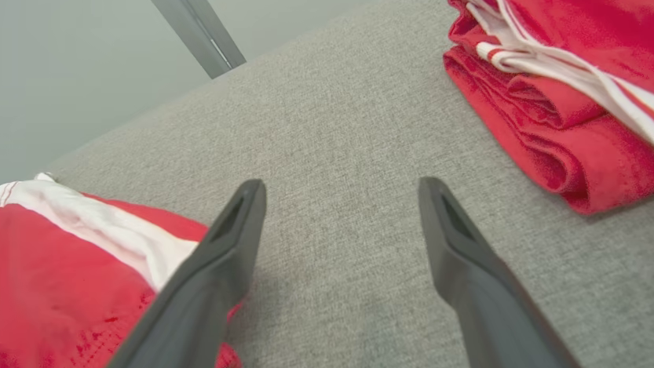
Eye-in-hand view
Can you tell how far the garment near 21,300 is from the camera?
approx. 19.3cm
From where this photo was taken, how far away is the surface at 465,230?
approx. 8.8cm
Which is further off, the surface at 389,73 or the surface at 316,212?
the surface at 389,73
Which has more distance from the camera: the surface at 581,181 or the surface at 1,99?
the surface at 1,99
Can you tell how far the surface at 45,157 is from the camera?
approx. 74.0cm
